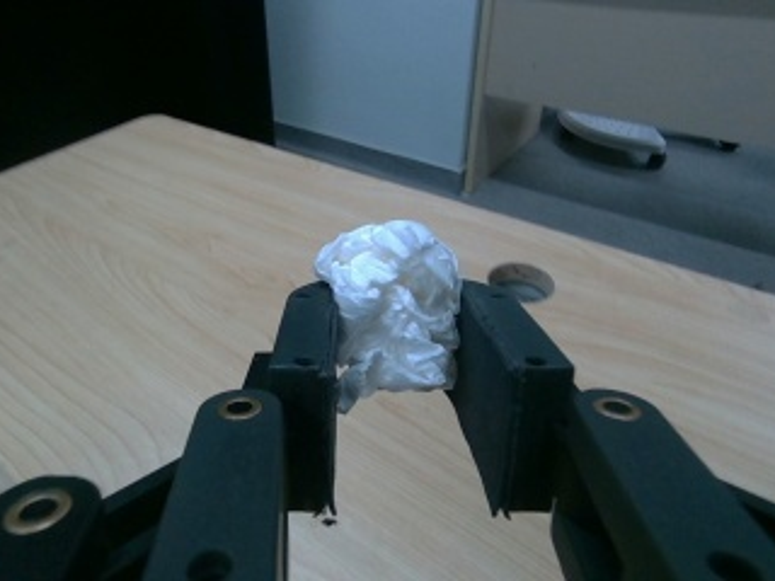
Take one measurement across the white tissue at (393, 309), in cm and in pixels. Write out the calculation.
Physical size ≈ 3.2 cm
Opposite edges: (379, 226), (407, 388)
Apparent size = √((407 − 379)² + (388 − 226)²) = 164 px
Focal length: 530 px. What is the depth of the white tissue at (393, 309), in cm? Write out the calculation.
Distance from the camera = focal length × physical size ÷ apparent size = 530 × 3.2 ÷ 164 = 10.3 cm
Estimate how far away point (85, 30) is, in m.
1.435
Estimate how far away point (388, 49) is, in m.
1.558
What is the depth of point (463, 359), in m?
0.097
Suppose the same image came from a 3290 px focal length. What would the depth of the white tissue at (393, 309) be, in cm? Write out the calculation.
Distance from the camera = focal length × physical size ÷ apparent size = 3290 × 3.2 ÷ 164 = 64.2 cm
